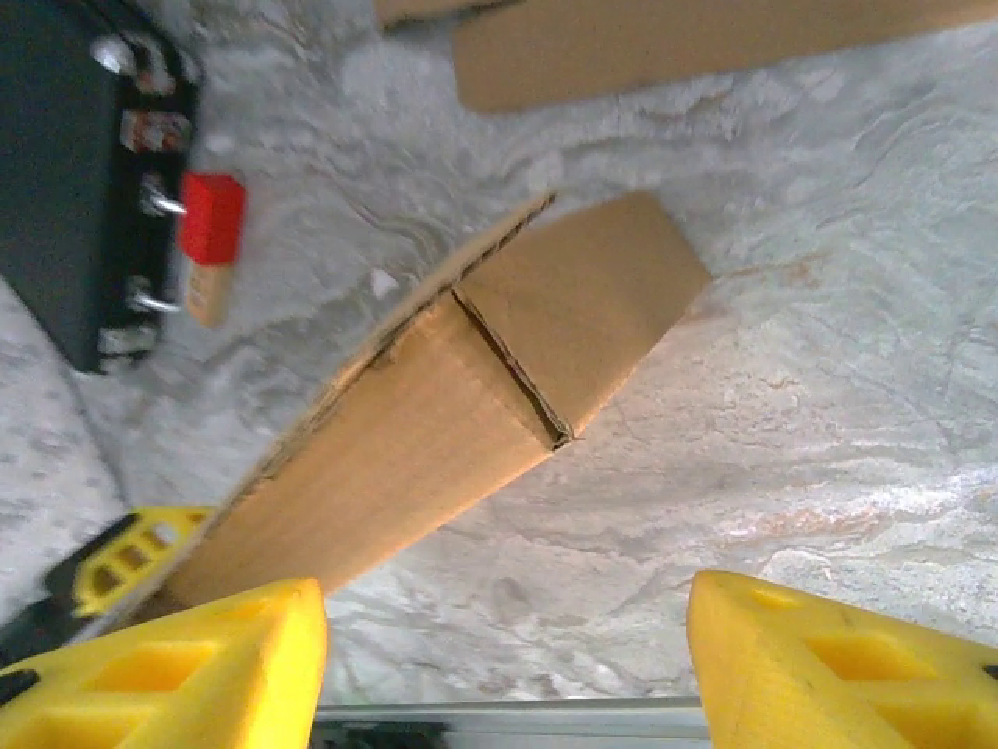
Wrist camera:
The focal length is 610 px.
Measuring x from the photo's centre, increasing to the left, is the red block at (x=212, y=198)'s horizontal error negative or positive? positive
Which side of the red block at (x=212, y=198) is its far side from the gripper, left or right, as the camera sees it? left
